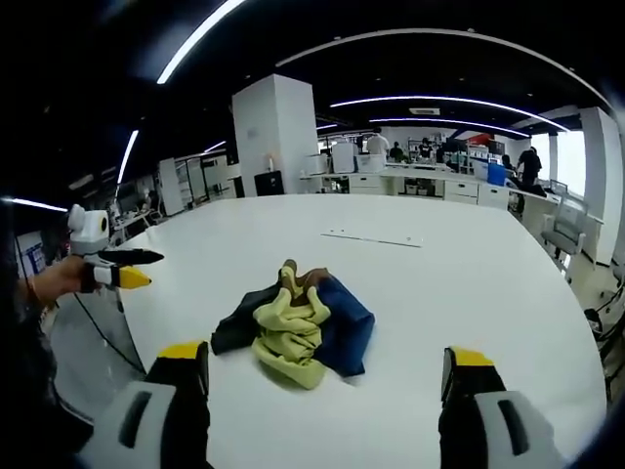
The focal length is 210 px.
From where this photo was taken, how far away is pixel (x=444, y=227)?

58.0 cm from the camera.

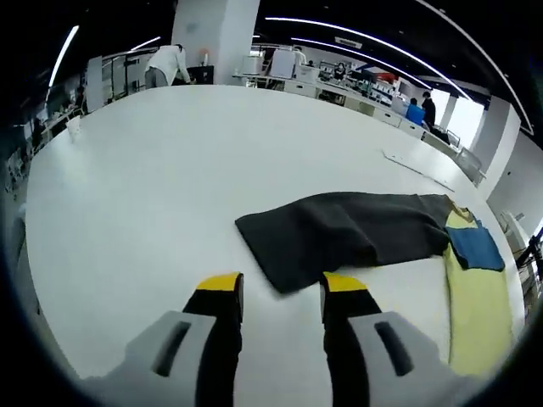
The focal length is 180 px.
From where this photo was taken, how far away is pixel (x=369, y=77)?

412.7 cm from the camera.

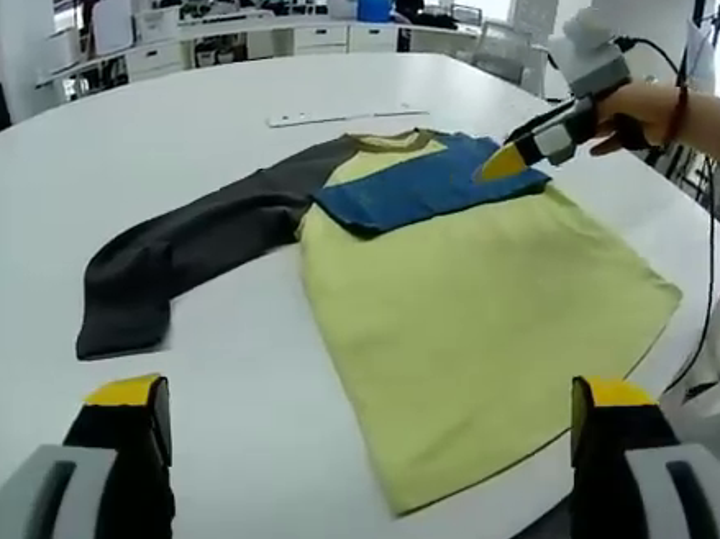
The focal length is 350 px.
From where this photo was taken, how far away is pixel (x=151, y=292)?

25.5 cm from the camera.

